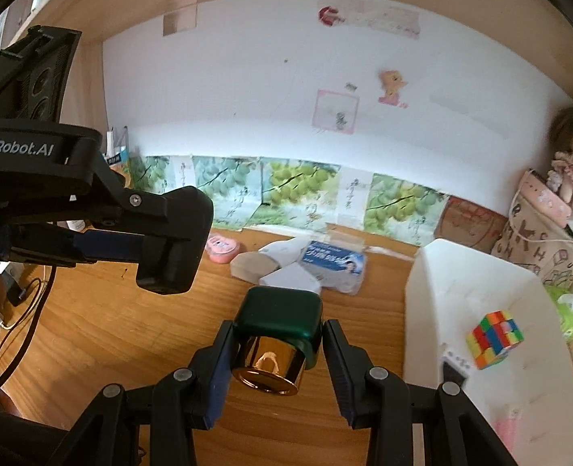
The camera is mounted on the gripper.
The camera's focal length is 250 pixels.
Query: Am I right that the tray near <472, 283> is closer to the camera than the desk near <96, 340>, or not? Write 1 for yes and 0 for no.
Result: 0
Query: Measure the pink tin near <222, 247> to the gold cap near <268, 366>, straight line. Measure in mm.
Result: The estimated distance from the gold cap near <268, 366> to the pink tin near <222, 247> is 300 millimeters.
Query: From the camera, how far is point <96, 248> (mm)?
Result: Point <96, 248> is at a depth of 117 millimeters.
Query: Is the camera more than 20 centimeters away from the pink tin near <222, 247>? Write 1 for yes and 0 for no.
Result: 1
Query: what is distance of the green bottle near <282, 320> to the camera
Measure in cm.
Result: The range from the camera to the green bottle near <282, 320> is 9.0 centimeters.
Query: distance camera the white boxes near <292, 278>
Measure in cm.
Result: From where the picture was taken, the white boxes near <292, 278> is about 29.9 centimeters away.
